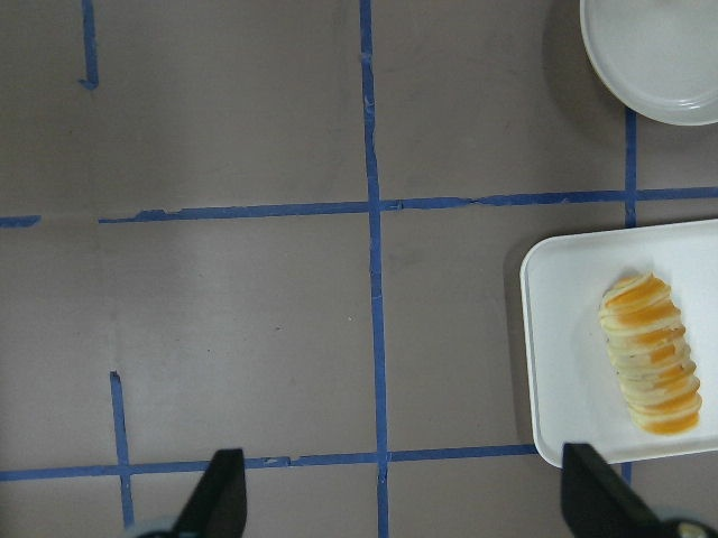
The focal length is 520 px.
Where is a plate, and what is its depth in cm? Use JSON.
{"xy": [569, 271], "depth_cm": 48.5}
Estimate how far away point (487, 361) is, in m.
0.493
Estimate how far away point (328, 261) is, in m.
0.481
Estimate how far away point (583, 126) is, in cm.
47.5
